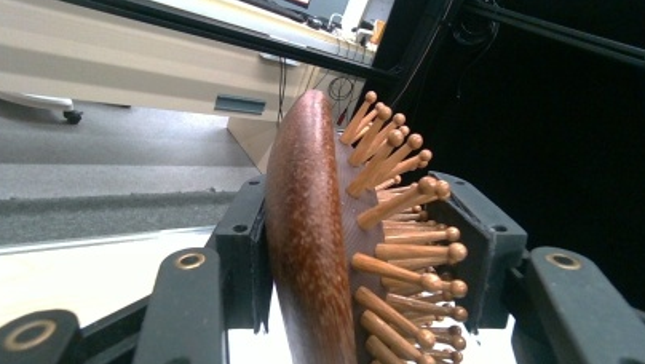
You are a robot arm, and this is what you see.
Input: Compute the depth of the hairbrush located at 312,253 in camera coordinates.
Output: approx. 6.8 cm
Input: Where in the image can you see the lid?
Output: I can't see the lid here.
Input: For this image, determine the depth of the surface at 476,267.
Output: approx. 8.4 cm
